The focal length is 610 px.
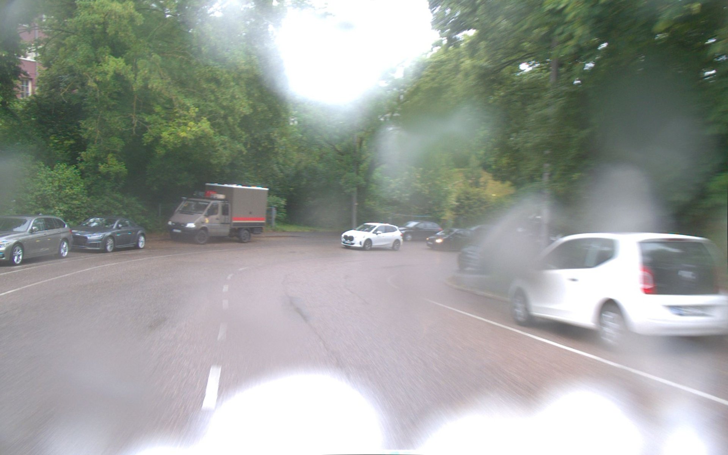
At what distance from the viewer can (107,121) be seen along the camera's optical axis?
28660mm

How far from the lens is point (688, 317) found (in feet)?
24.4

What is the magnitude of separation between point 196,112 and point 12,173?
346 inches

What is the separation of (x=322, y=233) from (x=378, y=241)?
7192 millimetres

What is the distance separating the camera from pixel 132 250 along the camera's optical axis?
25088 millimetres

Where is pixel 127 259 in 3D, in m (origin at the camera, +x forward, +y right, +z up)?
(21.42, -8.46, -1.18)

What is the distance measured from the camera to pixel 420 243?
4299 cm

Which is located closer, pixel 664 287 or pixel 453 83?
pixel 664 287

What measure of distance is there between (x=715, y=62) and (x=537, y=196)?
27.0 ft

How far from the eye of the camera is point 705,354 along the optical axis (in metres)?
7.36

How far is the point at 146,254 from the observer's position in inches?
935

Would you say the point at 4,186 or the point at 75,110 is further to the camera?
the point at 75,110

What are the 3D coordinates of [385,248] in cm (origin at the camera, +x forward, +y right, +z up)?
(3740, 91, -145)

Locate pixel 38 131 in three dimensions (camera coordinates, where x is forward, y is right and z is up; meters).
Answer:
(32.36, -17.51, 4.64)

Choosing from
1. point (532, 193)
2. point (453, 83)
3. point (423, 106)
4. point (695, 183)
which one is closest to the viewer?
point (695, 183)

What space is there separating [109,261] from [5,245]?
305 centimetres

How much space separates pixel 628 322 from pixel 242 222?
94.1 feet

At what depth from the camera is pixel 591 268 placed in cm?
834

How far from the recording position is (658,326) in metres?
7.43

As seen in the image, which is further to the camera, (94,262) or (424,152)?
(424,152)

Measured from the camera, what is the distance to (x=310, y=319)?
1019 centimetres

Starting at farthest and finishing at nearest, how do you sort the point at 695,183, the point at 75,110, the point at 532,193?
1. the point at 75,110
2. the point at 532,193
3. the point at 695,183

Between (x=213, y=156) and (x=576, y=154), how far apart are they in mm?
19642
